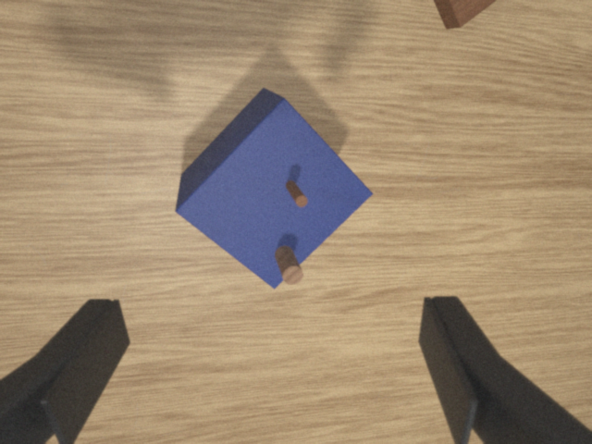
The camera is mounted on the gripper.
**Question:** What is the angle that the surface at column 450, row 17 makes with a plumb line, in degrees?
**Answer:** approx. 0°

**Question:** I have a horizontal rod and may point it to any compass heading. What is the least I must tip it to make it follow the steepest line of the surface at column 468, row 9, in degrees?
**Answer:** approx. 0°

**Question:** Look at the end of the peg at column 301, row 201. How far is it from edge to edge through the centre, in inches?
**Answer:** approx. 0.2 inches

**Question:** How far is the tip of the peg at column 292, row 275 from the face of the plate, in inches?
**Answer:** approx. 0.8 inches

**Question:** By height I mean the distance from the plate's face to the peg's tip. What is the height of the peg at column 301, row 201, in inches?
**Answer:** approx. 0.9 inches

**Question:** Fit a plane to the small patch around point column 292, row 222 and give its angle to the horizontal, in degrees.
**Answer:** approx. 0°

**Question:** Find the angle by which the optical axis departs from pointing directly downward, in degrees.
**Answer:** approx. 25°

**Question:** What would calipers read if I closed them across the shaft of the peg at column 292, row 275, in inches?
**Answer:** approx. 0.4 inches

